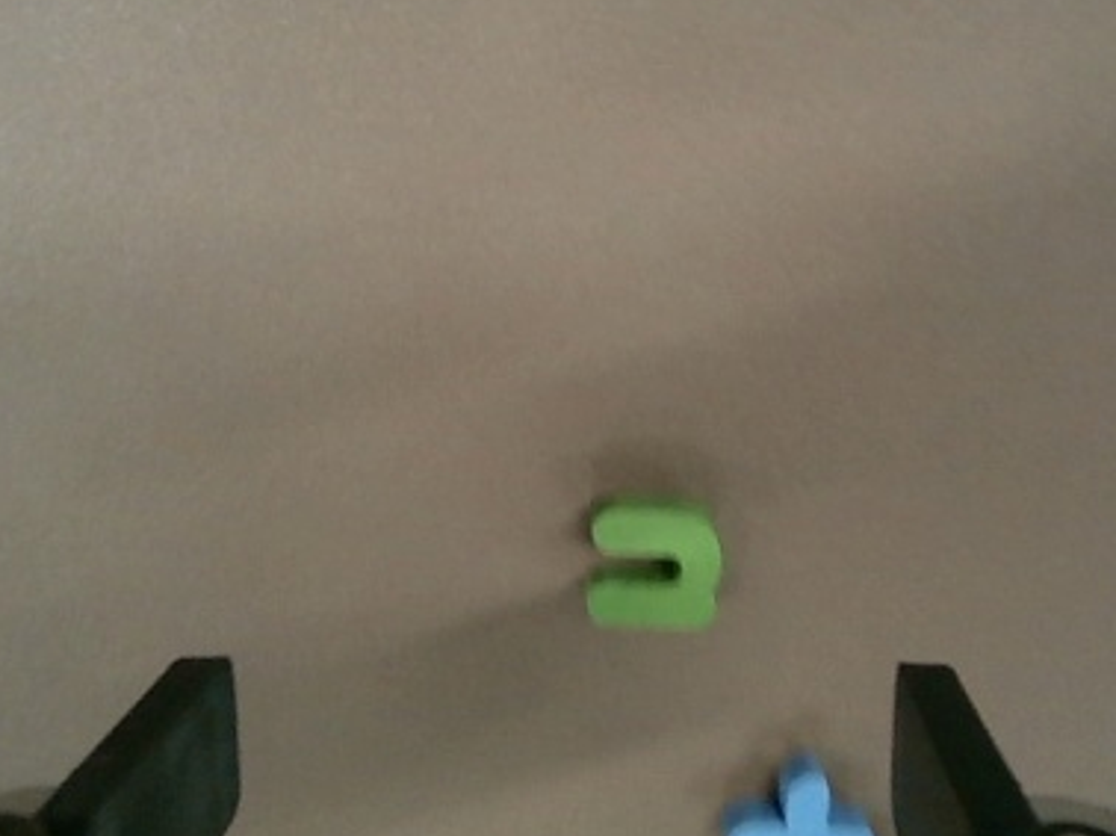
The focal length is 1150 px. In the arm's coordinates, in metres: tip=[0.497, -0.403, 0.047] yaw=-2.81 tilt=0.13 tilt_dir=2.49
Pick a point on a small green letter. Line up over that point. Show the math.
Small green letter: at (659, 571)
Going straight down, the gripper lands at: (560, 566)
Gap right in the picture ≈ 0.019 m
Gap up in the picture ≈ -0.001 m
Picture right, in the arm's axes = (cos(yaw), sin(yaw)) = (cos(-2.81), sin(-2.81)) = (-0.946, -0.326)
Picture up, in the arm's axes = (-sin(yaw), cos(yaw)) = (0.326, -0.946)
Move = gap right × picture right + gap up × picture up = 0.019 × (-0.946, -0.326) + (-0.001) × (0.326, -0.946) = (-0.018, -0.005) m
Goal = tip + move = (0.497, -0.403) + (-0.018, -0.005) = (0.479, -0.408) m
Length of the move = √((-0.018)² + (-0.005)²) = 0.019 m
Lined up already (within 0.02 m)? 0.019 < 0.02, so yes
